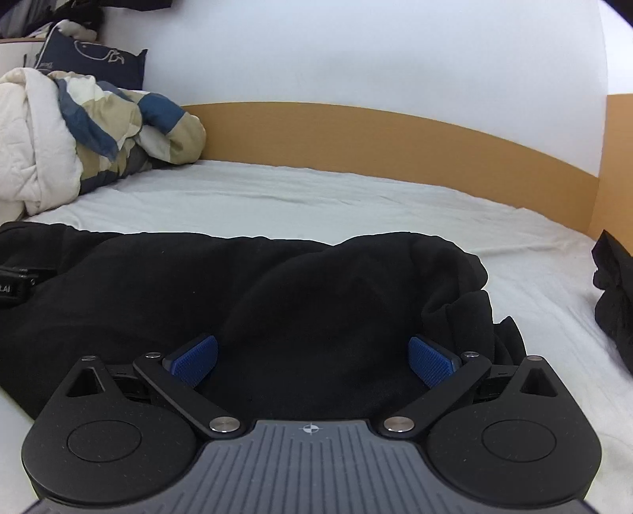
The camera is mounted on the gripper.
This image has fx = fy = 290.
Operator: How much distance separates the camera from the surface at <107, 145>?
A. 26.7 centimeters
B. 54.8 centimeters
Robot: B
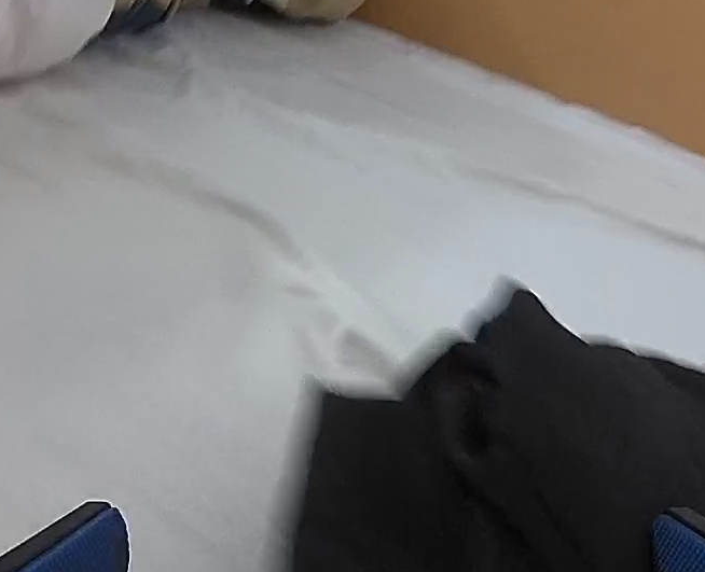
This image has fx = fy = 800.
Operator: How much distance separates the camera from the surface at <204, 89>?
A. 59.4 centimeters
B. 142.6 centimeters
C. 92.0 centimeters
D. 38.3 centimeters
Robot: A
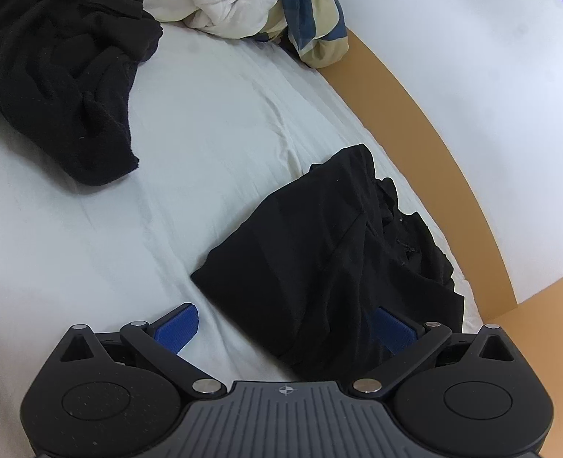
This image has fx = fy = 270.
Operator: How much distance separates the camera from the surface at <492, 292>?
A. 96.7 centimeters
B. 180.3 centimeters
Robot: A
